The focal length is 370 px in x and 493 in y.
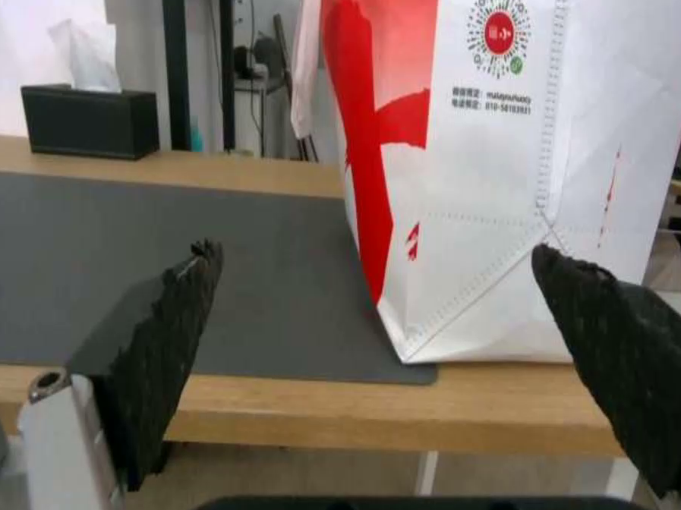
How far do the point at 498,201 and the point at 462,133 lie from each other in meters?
0.048

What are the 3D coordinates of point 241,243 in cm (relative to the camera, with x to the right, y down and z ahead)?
(-13.3, -1.1, 49.9)

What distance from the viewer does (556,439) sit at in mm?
280

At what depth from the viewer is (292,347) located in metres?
0.334

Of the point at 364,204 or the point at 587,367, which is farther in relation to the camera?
the point at 364,204

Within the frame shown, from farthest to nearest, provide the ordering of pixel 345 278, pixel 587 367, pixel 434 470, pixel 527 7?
pixel 434 470 → pixel 345 278 → pixel 527 7 → pixel 587 367

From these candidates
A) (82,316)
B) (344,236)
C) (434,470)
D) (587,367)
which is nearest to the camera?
(587,367)

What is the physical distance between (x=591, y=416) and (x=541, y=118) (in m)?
0.177

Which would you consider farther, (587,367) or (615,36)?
(615,36)

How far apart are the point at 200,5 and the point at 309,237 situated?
3.590ft

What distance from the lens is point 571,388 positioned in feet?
1.007

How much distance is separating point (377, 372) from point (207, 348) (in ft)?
0.489

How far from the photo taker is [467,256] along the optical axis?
11.25 inches

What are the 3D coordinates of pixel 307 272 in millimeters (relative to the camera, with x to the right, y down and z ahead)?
(-40, 15, 449)

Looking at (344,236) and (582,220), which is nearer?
(582,220)

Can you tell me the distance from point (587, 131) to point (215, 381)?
0.318 meters

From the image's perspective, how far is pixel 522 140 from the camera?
26.7 centimetres

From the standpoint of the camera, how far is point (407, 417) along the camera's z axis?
0.913 ft

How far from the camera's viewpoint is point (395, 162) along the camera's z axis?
0.914ft

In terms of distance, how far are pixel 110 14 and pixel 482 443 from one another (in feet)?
3.144

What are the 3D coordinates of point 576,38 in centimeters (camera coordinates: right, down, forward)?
(16.6, -11.4, 25.5)

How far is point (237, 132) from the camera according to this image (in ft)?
6.160

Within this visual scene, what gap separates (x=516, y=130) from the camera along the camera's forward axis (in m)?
0.266
